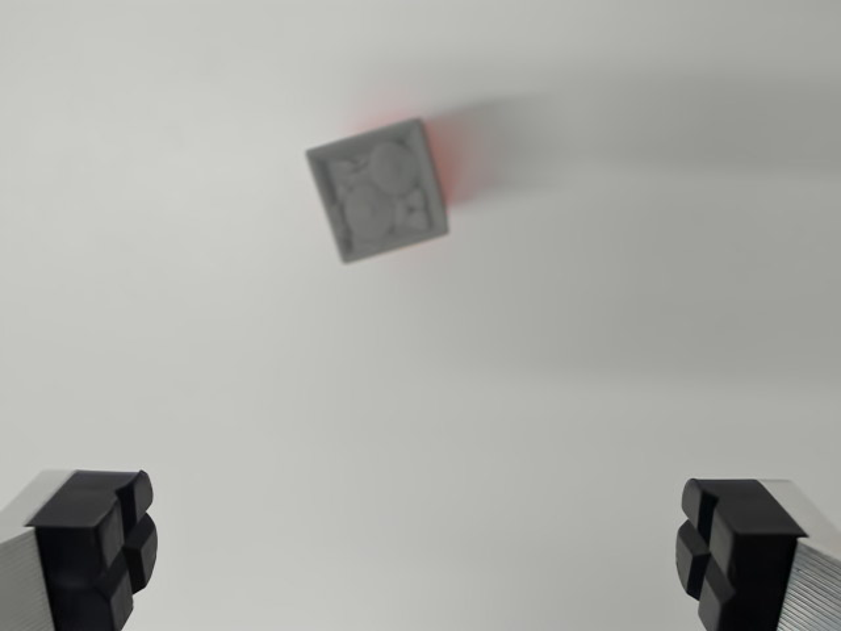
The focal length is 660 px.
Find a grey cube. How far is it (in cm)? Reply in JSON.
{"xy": [379, 188], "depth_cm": 31.2}
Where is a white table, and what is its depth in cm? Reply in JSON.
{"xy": [421, 395], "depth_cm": 45.3}
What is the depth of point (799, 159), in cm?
40.3
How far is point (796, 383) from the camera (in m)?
0.445
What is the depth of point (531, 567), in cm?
49.0
